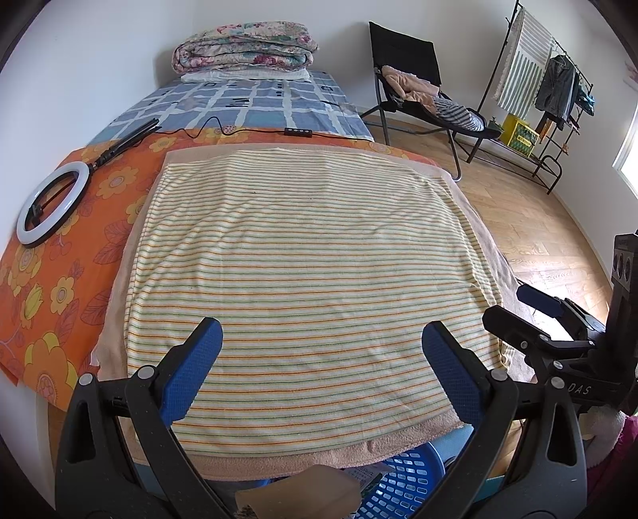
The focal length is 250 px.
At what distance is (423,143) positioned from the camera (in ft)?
5.02

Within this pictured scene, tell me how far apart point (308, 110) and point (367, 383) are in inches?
31.55

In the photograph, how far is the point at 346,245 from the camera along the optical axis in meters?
0.34

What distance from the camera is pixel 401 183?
462 millimetres

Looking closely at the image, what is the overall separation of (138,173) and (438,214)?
60.4cm

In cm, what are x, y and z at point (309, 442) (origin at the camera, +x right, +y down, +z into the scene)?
(-1.0, 17.9, 18.1)

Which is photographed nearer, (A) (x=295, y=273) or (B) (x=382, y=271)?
(A) (x=295, y=273)

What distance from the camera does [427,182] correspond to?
0.49m

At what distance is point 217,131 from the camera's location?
0.51m

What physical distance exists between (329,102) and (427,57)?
1.14 meters

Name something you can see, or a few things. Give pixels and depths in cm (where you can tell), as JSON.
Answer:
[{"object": "blue basket", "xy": [402, 479]}, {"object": "clothes rack", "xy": [558, 80]}, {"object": "striped towel", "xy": [311, 280], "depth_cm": 29.3}]

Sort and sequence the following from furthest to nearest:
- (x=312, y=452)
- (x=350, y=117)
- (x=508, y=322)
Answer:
(x=350, y=117) > (x=312, y=452) > (x=508, y=322)

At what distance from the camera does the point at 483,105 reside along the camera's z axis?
1361 mm

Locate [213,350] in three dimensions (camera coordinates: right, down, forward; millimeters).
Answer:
(-49, 46, 100)

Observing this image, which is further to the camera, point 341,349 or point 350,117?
point 350,117

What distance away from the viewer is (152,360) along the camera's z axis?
19.2 cm

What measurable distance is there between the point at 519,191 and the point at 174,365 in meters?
2.30

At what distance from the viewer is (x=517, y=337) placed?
109 mm
